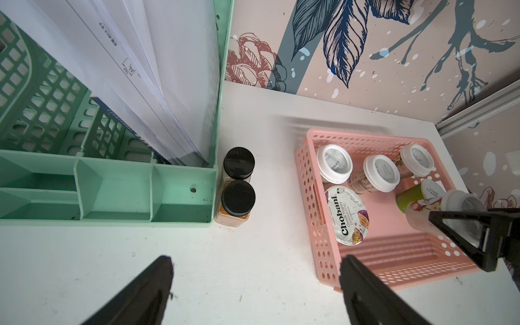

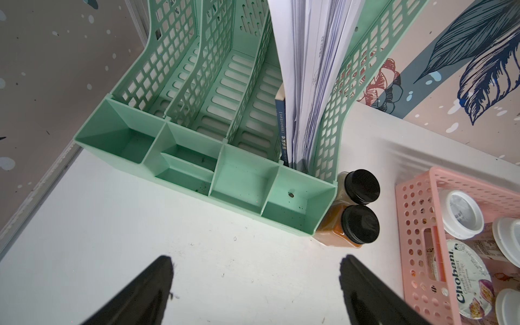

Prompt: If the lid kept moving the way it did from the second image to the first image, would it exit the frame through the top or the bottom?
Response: The top

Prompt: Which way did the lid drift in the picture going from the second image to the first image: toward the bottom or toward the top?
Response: Toward the top

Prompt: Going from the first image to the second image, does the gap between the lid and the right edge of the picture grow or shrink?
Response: Shrink

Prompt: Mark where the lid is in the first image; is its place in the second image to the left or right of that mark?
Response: Right

